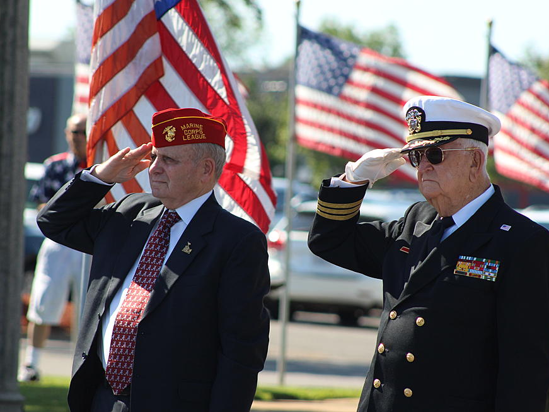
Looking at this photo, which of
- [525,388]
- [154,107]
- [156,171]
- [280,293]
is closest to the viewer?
[525,388]

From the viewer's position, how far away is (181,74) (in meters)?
10.5

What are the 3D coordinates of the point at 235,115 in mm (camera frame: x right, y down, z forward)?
(-230, -531, 10608)

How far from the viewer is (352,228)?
727 centimetres

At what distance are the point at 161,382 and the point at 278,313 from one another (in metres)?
24.0

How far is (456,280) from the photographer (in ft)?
20.8

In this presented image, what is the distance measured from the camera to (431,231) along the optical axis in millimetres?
6715

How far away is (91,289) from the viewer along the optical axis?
7.18 metres

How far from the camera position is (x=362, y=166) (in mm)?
7189

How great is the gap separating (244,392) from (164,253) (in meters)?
0.72

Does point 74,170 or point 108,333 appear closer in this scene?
point 108,333

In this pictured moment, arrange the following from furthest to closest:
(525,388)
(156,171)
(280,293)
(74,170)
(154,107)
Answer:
(280,293) > (74,170) > (154,107) > (156,171) > (525,388)

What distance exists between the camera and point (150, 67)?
1039 cm

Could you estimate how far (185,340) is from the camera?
6.61m

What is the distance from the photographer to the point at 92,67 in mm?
10132

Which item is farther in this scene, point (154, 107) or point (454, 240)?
point (154, 107)

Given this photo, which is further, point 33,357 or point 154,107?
point 33,357

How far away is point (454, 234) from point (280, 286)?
61.9 feet

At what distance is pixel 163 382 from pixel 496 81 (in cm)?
1611

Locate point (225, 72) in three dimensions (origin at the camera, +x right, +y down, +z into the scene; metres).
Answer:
(-0.29, -0.78, 10.59)

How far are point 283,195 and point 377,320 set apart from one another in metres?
4.93

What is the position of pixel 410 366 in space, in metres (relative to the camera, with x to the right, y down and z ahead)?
(0.48, 0.57, 6.33)

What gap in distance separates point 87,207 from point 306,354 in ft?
50.4
